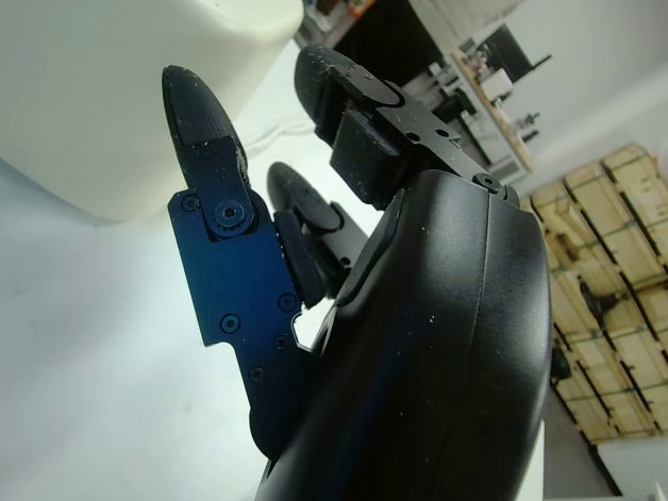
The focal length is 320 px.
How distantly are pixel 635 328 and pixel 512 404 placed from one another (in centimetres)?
332.0

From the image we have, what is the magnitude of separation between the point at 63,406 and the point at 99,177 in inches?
4.51

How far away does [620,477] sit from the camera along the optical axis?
277.2 centimetres

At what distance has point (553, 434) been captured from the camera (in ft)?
9.000

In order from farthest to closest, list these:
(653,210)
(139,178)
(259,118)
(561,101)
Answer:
(561,101)
(653,210)
(259,118)
(139,178)

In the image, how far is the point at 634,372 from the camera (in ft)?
8.253

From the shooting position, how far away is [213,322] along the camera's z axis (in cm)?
7.1

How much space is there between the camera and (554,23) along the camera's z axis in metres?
2.707

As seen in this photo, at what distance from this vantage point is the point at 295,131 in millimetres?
401

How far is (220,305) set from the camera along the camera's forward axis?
2.81 inches

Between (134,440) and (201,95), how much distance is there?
17.5 cm

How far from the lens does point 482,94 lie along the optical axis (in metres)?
2.459

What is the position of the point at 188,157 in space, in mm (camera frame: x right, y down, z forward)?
(-36, -23, 77)

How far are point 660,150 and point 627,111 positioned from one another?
0.408 meters

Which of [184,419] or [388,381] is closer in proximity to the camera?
[388,381]

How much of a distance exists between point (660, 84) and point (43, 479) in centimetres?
386.7

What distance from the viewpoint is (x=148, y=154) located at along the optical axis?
0.510ft

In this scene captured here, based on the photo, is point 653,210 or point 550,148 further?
point 550,148

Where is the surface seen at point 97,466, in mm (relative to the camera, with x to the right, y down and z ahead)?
(-112, 103, 147)

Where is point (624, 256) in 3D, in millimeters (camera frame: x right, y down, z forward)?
(2234, 49, 2496)

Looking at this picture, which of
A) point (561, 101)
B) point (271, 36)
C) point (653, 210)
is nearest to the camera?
point (271, 36)

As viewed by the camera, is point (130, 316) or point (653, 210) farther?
point (653, 210)

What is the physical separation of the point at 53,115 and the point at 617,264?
3.348 m
